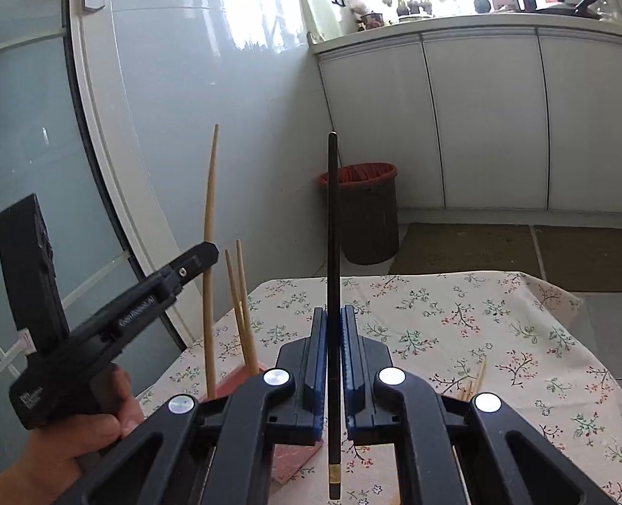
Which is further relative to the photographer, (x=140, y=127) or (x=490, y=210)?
(x=490, y=210)

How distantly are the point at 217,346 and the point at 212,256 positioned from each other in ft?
0.977

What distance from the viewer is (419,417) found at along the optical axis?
0.199 feet

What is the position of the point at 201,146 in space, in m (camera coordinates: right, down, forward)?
(-0.252, -0.239, 0.638)

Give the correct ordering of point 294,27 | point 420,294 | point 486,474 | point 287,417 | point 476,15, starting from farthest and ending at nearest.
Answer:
point 294,27 > point 476,15 > point 420,294 > point 287,417 > point 486,474

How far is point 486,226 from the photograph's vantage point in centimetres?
102.0

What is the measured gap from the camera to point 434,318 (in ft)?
1.268

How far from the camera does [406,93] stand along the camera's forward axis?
2.994ft

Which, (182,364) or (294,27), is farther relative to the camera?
(294,27)

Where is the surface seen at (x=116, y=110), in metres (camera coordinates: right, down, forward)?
(-0.291, -0.204, 0.349)

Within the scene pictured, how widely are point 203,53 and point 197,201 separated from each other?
1.200 ft

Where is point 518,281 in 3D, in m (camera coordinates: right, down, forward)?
(0.304, 0.046, 0.377)

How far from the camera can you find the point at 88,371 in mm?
111

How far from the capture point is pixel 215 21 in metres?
0.596

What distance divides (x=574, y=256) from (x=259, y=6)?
1284 millimetres

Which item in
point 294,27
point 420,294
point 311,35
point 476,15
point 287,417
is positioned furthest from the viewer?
point 311,35

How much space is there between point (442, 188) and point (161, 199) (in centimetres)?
92.6

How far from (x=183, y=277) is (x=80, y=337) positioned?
0.294ft

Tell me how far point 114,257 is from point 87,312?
0.093 metres

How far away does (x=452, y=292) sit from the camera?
1.349 ft

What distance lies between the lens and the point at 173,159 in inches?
22.88

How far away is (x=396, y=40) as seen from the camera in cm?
82.0

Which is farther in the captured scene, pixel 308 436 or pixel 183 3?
pixel 183 3
